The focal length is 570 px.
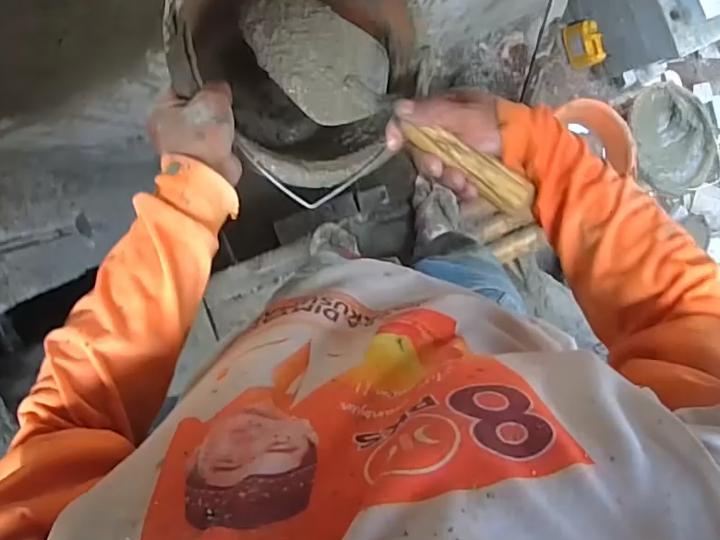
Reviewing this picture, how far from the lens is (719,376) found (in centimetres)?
24.8

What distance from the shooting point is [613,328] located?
0.385 meters

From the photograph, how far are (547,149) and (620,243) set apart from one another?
0.092 metres

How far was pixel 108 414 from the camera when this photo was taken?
1.091 ft

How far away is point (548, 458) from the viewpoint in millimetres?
205

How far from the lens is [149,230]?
1.184ft

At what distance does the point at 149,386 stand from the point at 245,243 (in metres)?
2.935

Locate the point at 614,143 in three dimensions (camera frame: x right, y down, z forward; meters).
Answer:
(0.580, -0.264, 1.165)

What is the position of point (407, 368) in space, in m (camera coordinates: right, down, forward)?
(0.028, 0.058, 0.330)

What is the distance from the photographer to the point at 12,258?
1244mm

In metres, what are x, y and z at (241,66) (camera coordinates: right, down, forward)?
(-0.129, -0.222, 0.585)

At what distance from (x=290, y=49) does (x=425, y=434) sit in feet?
1.204

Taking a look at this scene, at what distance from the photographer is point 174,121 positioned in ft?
1.267

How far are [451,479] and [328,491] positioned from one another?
0.047 meters

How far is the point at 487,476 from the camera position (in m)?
0.198

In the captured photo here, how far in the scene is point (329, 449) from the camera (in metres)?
0.231
